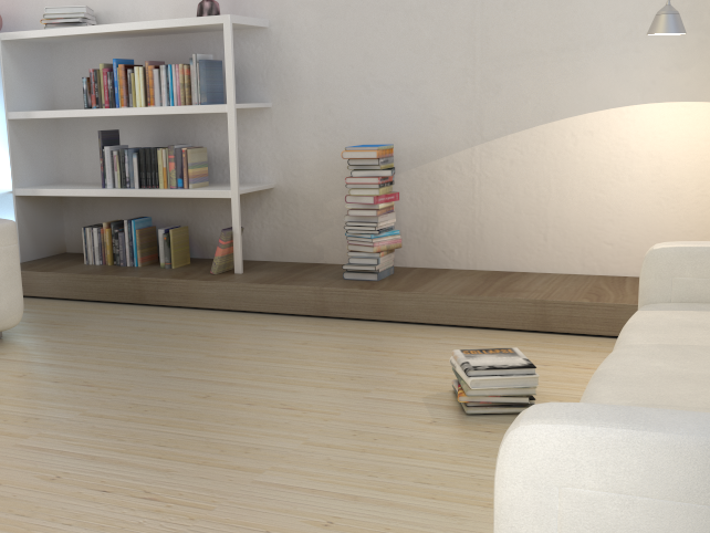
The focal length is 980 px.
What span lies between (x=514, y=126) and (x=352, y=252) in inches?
42.1

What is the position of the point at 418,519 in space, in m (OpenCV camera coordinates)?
(0.17, 0.67, 2.57)

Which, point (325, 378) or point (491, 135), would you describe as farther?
point (491, 135)

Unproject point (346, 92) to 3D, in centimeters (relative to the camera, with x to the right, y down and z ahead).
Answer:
(-5, -97, 557)

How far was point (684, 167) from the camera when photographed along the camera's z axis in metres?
4.98

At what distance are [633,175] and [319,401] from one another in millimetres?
2309

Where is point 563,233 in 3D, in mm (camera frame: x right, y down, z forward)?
(1085, -167, 5241)

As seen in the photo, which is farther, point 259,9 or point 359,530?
point 259,9

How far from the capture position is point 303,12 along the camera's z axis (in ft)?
18.3

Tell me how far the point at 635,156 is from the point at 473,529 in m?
3.02

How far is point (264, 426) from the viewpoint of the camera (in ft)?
11.0

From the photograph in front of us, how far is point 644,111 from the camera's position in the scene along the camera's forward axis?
16.4ft

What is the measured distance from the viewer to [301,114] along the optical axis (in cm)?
569

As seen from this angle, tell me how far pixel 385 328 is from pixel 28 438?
201 centimetres

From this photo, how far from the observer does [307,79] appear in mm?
5641

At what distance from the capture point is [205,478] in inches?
113

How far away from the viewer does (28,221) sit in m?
6.12

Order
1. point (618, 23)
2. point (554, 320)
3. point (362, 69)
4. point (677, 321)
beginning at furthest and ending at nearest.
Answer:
point (362, 69)
point (618, 23)
point (554, 320)
point (677, 321)

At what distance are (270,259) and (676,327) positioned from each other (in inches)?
128

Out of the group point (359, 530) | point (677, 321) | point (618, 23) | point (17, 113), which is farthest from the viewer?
point (17, 113)

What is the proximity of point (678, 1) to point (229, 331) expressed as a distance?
105 inches

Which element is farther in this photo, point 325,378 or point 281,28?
point 281,28

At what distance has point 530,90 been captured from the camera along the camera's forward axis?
5.19 m
